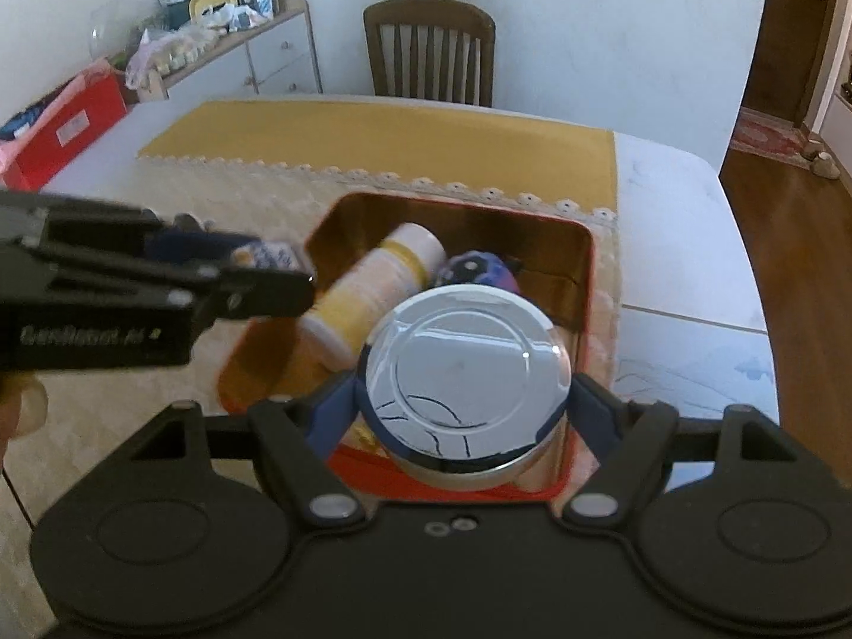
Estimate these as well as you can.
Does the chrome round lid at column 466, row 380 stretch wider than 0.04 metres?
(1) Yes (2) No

(1) Yes

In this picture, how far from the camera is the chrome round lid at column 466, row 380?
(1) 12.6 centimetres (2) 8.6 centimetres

(1) 12.6 centimetres

